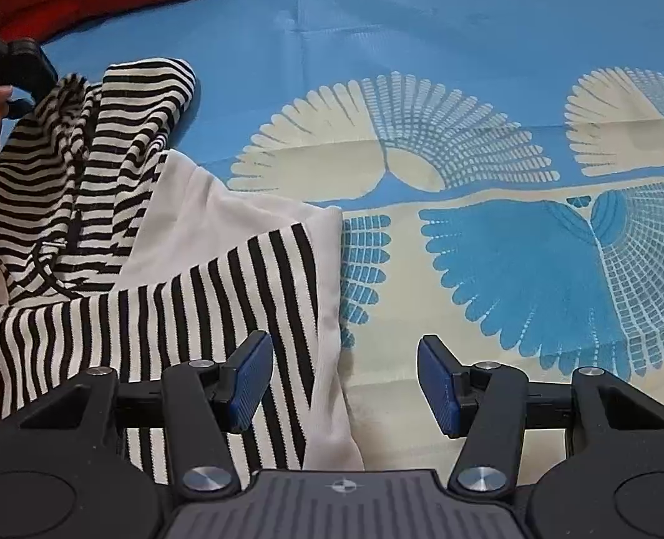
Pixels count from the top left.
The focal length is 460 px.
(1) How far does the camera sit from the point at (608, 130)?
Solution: Estimated at 36 cm.
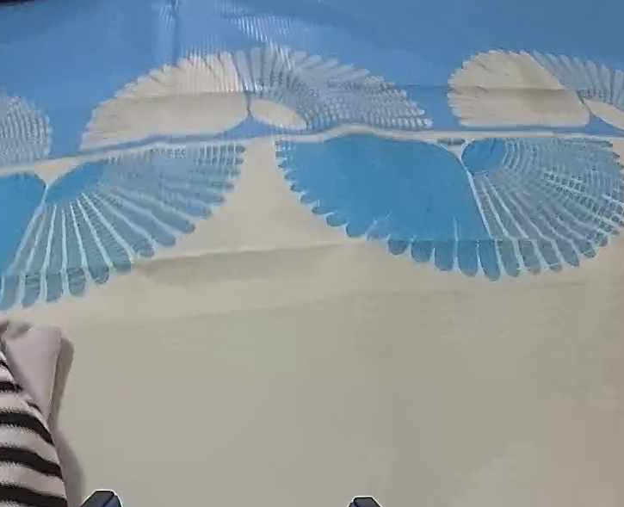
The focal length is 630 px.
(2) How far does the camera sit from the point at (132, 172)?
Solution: Estimated at 45 cm.
